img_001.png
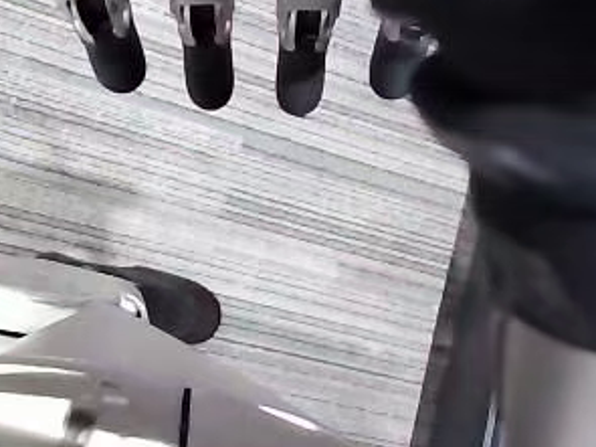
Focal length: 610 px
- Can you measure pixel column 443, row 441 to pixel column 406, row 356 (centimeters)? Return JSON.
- {"answer_cm": 9}
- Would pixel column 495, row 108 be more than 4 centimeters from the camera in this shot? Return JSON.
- {"answer": true}
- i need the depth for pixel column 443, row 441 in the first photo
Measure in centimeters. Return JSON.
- {"answer_cm": 60}
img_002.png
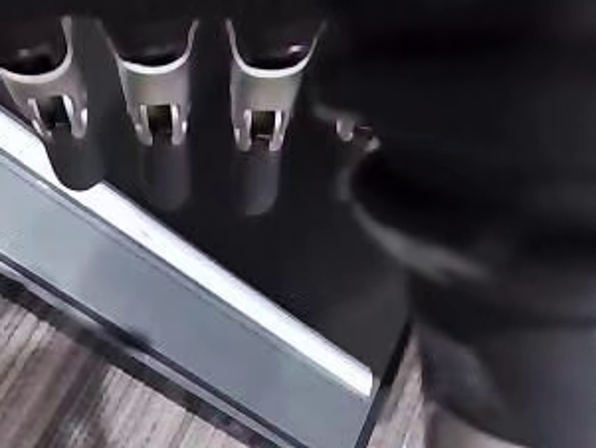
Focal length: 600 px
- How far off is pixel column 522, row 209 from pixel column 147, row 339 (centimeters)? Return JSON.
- {"answer_cm": 41}
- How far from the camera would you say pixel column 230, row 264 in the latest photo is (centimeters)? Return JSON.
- {"answer_cm": 49}
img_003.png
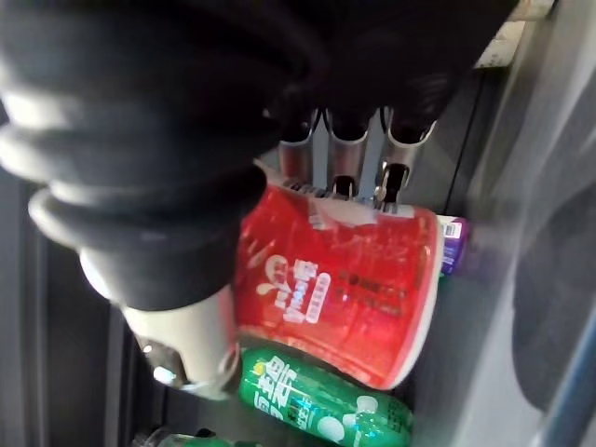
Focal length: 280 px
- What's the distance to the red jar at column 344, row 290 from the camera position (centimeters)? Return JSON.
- {"answer_cm": 9}
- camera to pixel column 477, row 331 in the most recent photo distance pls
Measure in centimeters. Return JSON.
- {"answer_cm": 13}
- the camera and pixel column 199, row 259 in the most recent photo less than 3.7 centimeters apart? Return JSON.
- {"answer": false}
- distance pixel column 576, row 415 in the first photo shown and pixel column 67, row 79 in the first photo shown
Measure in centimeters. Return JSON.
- {"answer_cm": 57}
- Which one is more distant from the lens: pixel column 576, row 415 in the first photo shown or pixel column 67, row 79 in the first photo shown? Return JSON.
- {"answer": "pixel column 67, row 79 in the first photo shown"}
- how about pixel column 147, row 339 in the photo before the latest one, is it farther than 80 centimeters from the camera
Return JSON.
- {"answer": false}
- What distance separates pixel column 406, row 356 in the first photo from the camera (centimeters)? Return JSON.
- {"answer_cm": 64}
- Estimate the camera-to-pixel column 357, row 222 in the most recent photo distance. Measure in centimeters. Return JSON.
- {"answer_cm": 10}
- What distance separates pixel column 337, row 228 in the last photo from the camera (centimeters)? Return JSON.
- {"answer_cm": 10}
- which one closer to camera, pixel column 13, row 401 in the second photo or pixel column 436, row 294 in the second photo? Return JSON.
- {"answer": "pixel column 436, row 294 in the second photo"}
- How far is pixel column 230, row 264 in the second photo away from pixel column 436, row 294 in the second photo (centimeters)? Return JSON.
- {"answer_cm": 42}
